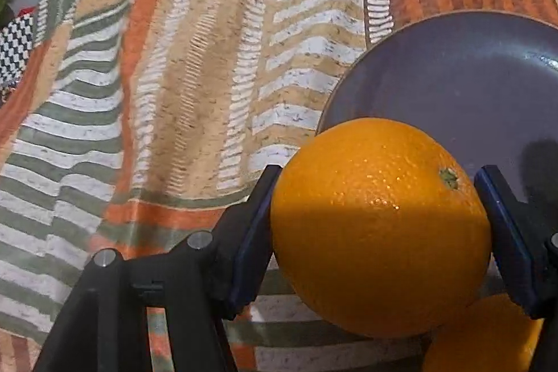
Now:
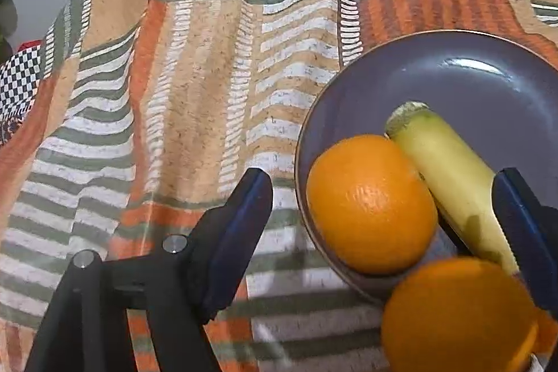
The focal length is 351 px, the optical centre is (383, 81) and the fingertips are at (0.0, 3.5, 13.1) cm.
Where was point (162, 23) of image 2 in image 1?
out of view
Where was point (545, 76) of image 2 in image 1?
out of view
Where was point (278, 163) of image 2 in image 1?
[290, 158]
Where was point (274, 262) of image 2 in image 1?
[284, 283]
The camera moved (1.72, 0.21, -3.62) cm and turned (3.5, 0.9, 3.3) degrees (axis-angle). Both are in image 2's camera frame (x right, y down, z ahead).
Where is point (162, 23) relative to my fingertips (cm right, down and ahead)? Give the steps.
Same point in image 1: out of view, so can't triangulate
Depth by eye: about 26.2 cm
Right of the camera: about -19.6 cm
Down from the camera: about -5.1 cm
Offset = (right, down, depth) - fingertips = (-19.6, -5.1, 26.2) - (0.0, 3.5, 13.1) = (-19.6, -8.6, 13.1) cm
Would the fingertips close on that exact spot? no
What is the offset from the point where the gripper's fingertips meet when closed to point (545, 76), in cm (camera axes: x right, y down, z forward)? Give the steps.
Same point in image 1: out of view, so can't triangulate
Depth by eye: about 22.9 cm
Right of the camera: about 11.4 cm
Down from the camera: about -0.4 cm
Offset = (right, down, depth) - fingertips = (11.4, -0.4, 22.9) - (0.0, 3.5, 13.1) = (11.4, -3.9, 9.8) cm
Would the fingertips close on that exact spot? no
